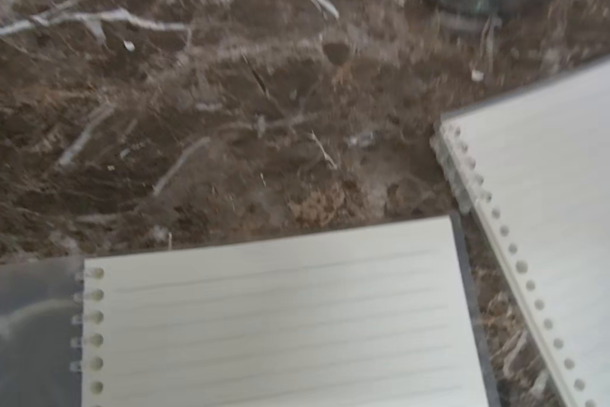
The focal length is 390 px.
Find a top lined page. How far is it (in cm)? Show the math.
Position in the image: (302, 345)
Edges: (83, 402), (487, 402)
Span in the image = 487 - 83 = 404 px
Actual span ≈ 18.7 cm
Distance = focal length × actual span / span in the image = 390 × 18.7 / 404 = 18.1 cm
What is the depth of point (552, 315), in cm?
19.5
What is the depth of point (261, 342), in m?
0.190
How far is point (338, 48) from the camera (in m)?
0.237
